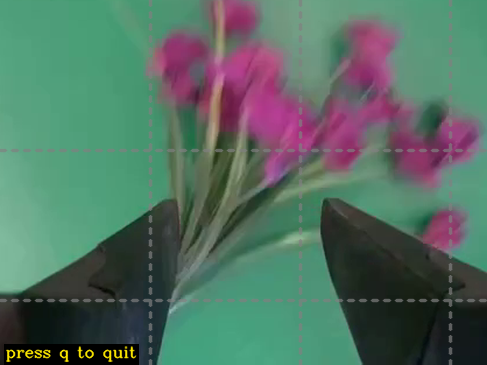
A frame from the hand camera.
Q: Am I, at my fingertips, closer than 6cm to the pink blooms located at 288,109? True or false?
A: false
